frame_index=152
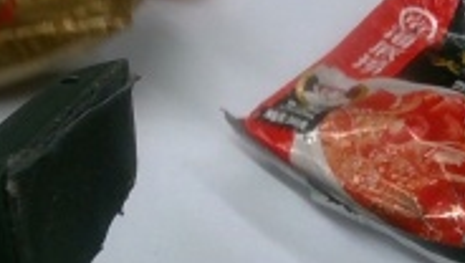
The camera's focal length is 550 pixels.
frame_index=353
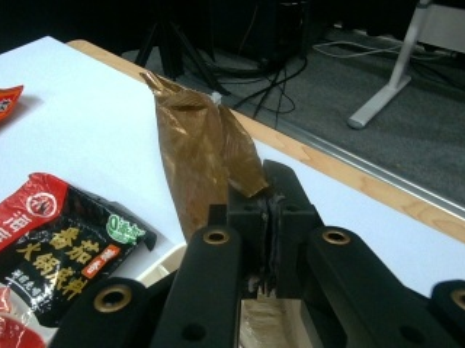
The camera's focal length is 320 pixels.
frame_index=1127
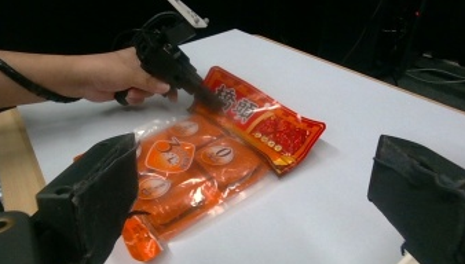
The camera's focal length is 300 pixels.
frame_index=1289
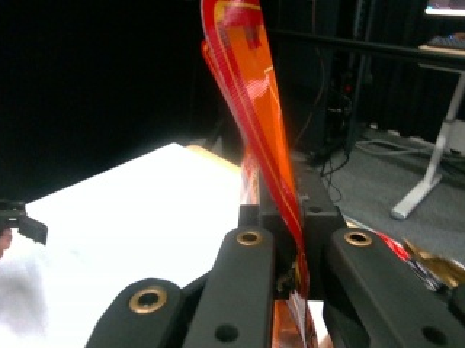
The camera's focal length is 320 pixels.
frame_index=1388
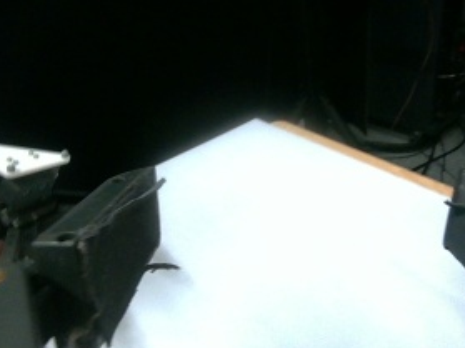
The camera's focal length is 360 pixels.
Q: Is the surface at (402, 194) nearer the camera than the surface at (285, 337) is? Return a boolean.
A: False
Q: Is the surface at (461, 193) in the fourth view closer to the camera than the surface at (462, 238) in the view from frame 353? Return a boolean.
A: False
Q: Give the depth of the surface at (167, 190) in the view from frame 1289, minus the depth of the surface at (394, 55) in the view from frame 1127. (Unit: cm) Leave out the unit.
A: -106.2
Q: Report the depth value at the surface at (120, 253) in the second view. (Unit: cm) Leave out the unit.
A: 25.7
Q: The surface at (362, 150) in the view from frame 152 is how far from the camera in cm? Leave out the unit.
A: 24.9
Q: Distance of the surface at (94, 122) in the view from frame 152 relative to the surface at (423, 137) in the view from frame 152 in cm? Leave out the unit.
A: 20.0
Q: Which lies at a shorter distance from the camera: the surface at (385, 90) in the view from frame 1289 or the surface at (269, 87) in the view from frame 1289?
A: surface at (269, 87) in the view from frame 1289
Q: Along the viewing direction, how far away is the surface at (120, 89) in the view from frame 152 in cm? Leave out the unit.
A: 8.7
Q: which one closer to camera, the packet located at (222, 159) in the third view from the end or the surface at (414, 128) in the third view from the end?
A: packet located at (222, 159) in the third view from the end
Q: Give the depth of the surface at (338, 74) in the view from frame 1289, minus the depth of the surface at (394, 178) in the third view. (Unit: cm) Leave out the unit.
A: 173.9
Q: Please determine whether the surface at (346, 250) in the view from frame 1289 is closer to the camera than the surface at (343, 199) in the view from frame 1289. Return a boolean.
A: True
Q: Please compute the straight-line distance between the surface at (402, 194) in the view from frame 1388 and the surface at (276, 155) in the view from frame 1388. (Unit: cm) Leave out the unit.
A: 22.6
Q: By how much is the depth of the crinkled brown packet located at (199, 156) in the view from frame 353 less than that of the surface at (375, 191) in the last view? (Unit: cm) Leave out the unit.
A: 38.7
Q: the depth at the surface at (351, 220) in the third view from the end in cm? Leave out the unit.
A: 28.6
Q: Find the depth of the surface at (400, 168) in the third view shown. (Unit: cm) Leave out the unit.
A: 8.4
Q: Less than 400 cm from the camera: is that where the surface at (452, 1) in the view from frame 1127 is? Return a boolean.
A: True
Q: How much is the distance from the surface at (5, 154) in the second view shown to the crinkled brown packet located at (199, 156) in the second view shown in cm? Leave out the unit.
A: 37.6
